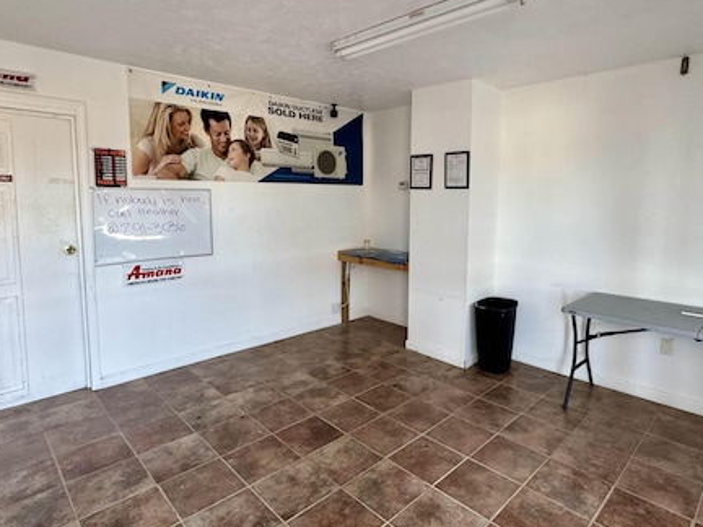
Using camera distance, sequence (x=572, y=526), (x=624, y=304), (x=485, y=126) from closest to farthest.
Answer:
(x=572, y=526) < (x=624, y=304) < (x=485, y=126)

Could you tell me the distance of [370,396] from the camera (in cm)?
333

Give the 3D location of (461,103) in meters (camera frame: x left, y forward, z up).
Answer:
(-0.96, 3.51, 1.38)

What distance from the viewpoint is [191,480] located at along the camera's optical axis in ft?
8.02

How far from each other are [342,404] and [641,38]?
10.4 ft

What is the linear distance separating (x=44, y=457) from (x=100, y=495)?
0.61 m

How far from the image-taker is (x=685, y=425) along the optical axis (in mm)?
2797

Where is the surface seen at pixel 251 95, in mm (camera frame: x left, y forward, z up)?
(934, 4037, 1621)

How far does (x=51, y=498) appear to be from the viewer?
7.76 feet

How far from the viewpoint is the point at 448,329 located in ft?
12.8

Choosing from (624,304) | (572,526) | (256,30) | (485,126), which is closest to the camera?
(572,526)

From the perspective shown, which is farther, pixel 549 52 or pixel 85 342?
pixel 85 342

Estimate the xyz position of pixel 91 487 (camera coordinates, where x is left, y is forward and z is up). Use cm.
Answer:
(135, 243, -116)

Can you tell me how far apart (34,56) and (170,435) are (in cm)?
273

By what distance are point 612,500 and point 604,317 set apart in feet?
3.58

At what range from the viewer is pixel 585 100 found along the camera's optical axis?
323 cm

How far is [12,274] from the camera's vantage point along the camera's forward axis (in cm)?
318

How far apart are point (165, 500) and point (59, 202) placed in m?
2.25

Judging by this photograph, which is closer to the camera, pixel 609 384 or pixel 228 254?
pixel 609 384

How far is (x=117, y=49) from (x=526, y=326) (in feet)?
12.9

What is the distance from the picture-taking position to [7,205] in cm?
310

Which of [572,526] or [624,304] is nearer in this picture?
[572,526]

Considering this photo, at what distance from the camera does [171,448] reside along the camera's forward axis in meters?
2.75
